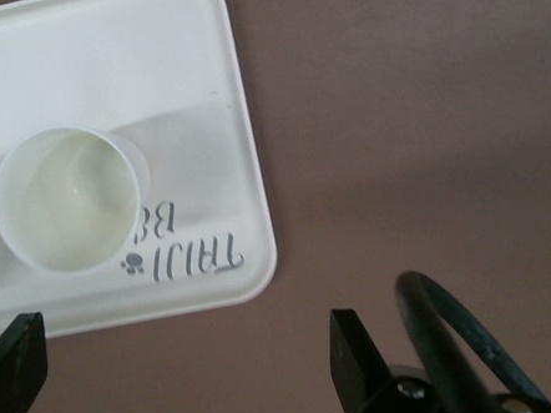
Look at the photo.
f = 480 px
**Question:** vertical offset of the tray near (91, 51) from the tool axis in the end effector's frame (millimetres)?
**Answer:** It's 100 millimetres up.

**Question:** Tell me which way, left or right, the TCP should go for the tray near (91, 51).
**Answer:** For the tray near (91, 51), it's left.

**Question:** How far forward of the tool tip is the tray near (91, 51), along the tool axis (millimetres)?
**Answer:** 168 millimetres forward.

